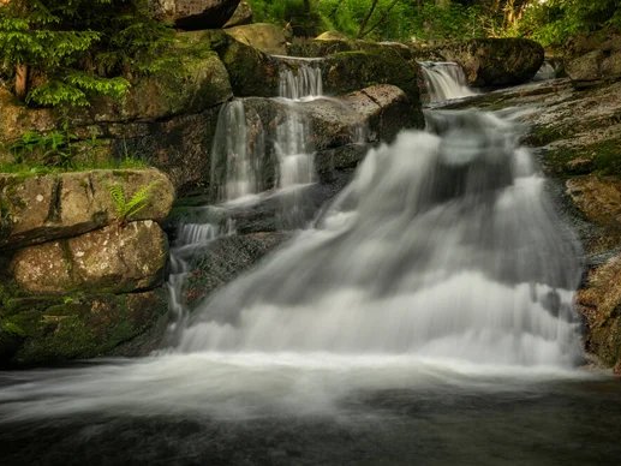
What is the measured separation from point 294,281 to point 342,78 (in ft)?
17.1

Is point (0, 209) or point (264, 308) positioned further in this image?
point (264, 308)

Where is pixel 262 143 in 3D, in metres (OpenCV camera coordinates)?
(-0.76, -1.41, 8.59)

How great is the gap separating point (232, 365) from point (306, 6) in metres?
15.0

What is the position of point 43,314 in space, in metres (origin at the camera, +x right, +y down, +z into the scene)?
(-2.69, 0.82, 5.46)

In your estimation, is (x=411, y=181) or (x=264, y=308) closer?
(x=264, y=308)

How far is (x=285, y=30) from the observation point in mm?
14949

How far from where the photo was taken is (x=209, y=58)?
8.47 meters

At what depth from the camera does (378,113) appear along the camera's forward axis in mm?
9632

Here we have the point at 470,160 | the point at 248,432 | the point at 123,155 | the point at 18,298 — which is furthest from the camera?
the point at 470,160

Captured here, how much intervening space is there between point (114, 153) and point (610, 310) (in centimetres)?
633

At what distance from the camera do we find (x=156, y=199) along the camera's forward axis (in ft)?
20.0

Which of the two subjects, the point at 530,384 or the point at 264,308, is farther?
the point at 264,308

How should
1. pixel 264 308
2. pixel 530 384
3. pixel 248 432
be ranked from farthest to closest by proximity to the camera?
pixel 264 308, pixel 530 384, pixel 248 432

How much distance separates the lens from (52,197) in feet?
18.0

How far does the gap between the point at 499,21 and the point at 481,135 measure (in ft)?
53.6

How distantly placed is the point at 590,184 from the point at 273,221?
4178 mm

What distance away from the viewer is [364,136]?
9422 millimetres

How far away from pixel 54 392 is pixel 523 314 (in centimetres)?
448

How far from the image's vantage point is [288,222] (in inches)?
308

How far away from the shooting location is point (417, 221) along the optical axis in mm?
7807

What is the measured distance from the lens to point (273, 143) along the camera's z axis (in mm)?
8684

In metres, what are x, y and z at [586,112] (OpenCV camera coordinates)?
(4.63, -2.03, 9.30)
